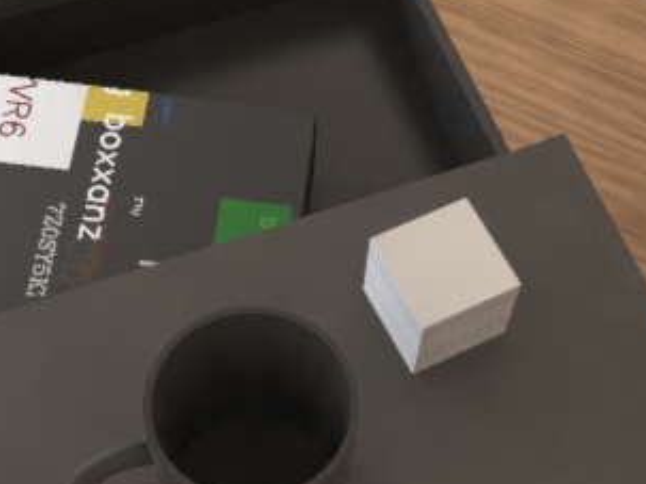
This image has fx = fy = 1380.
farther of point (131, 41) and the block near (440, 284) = Point (131, 41)
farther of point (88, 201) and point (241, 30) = Point (241, 30)
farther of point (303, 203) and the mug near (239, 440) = Point (303, 203)
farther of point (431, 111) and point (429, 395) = Point (431, 111)
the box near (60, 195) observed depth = 0.739 meters
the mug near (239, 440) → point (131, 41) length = 0.315 meters
